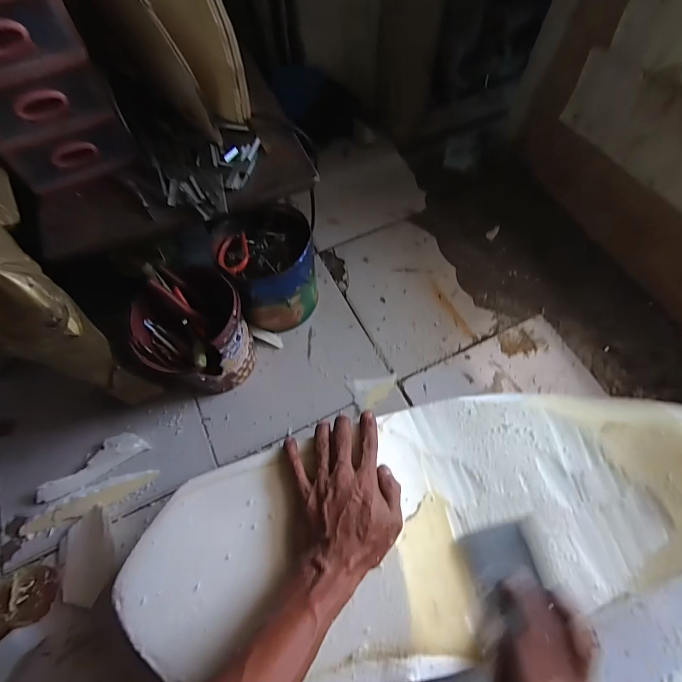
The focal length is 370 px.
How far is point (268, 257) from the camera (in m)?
0.539
